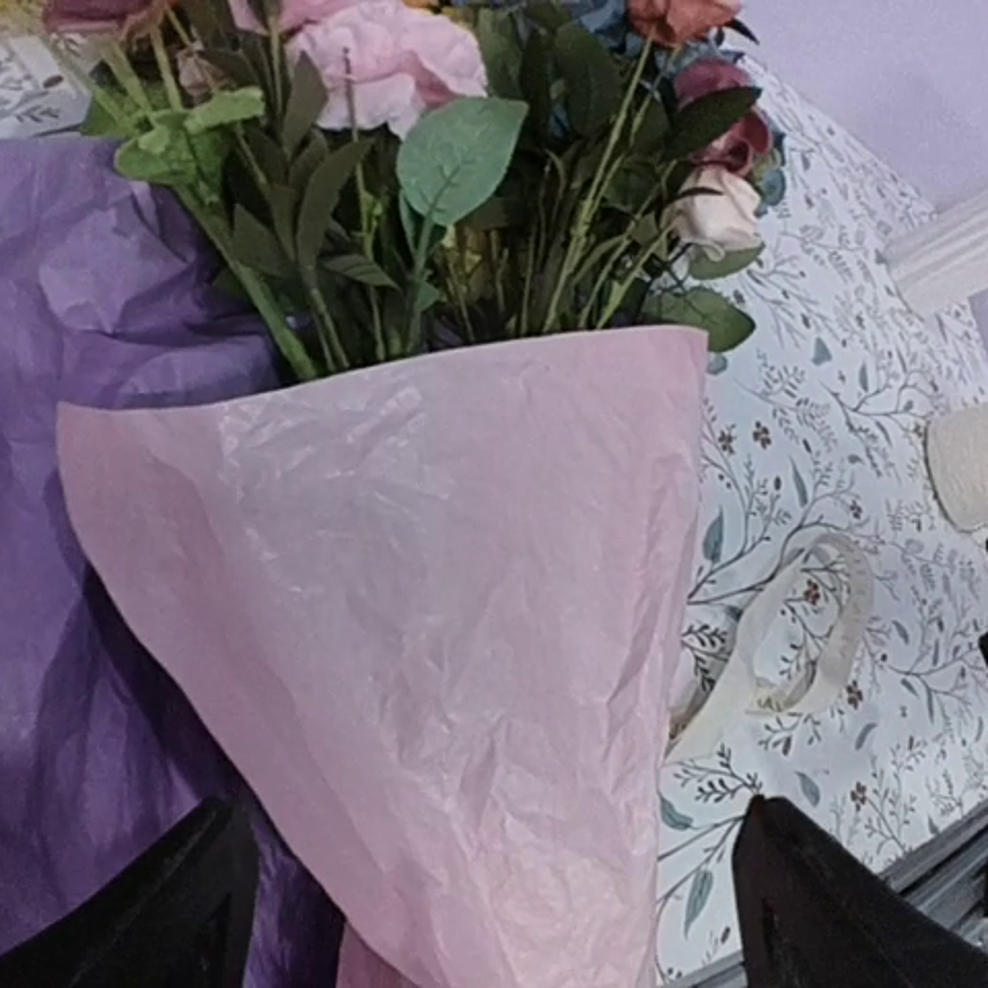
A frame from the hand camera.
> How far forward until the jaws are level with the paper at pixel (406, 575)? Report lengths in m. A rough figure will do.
about 0.10 m
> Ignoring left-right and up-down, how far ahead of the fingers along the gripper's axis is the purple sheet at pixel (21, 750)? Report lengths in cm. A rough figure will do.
about 4 cm
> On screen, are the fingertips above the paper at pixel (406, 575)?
no
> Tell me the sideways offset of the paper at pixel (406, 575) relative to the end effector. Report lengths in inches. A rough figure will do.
left 1 in
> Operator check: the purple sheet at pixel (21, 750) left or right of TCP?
left
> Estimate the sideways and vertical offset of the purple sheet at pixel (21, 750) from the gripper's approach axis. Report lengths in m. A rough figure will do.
left 0.13 m; down 0.04 m
